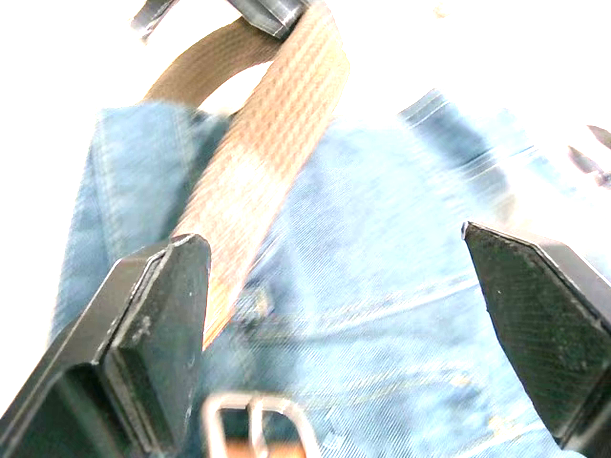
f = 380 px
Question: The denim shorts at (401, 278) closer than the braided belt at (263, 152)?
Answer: No

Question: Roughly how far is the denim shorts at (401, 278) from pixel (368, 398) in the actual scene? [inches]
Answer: 3.0 inches

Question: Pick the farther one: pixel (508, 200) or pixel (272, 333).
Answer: Pixel (508, 200)

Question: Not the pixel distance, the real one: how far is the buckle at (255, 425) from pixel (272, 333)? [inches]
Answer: 1.6 inches

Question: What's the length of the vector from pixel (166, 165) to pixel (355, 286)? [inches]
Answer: 4.6 inches

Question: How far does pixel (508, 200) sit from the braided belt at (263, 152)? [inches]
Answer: 9.1 inches

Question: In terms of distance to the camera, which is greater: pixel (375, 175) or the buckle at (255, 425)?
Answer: Pixel (375, 175)

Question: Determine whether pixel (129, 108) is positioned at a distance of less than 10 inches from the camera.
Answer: Yes

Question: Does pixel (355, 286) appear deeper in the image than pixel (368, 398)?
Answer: Yes

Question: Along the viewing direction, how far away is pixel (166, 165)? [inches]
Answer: 7.4 inches

